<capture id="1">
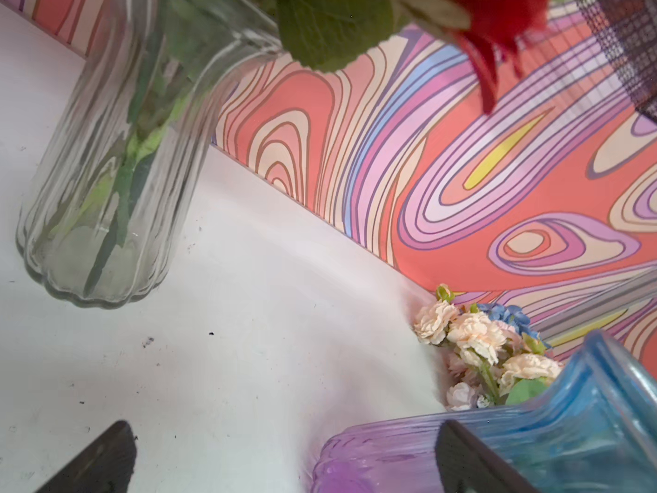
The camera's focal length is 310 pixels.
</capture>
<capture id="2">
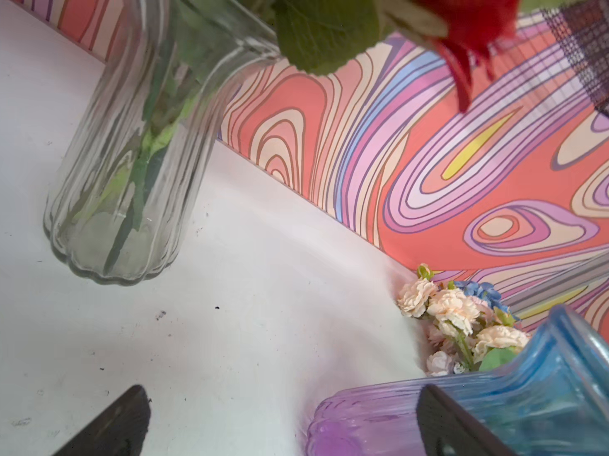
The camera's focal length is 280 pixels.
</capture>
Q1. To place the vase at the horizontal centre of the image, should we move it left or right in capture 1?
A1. Right.

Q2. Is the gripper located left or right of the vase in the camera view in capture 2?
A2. Right.

